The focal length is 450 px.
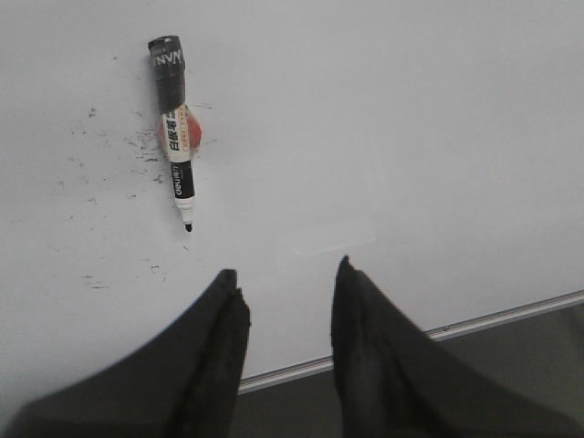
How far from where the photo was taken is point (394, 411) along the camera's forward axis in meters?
0.076

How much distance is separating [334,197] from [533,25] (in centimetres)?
20.1

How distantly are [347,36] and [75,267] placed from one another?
10.71 inches

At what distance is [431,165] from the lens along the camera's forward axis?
0.381 metres

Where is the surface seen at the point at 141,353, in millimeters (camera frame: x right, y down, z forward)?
(-26, 27, 78)

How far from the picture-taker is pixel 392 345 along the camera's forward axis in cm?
8.2

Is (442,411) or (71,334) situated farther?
(71,334)

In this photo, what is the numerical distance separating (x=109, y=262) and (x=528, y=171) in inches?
14.43

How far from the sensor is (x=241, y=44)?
0.309m

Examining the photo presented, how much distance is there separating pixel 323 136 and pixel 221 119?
80 mm

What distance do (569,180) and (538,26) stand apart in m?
0.150

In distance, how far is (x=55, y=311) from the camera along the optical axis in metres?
0.366

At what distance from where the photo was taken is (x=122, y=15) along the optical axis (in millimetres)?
289

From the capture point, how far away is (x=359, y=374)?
94 mm

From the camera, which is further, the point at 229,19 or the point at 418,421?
the point at 229,19

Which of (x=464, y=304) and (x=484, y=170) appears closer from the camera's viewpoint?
(x=484, y=170)

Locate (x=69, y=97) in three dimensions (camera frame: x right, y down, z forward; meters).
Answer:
(-0.150, -0.068, 0.303)

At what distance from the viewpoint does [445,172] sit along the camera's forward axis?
0.387 m

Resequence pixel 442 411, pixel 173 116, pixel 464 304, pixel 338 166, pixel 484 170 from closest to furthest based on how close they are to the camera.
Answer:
pixel 442 411 < pixel 173 116 < pixel 338 166 < pixel 484 170 < pixel 464 304

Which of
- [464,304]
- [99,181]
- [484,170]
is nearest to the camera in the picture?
[99,181]

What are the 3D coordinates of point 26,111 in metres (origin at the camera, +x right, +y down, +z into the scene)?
(-0.178, -0.058, 0.302)

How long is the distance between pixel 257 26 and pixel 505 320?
38.9 centimetres

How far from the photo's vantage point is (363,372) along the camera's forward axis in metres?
0.091
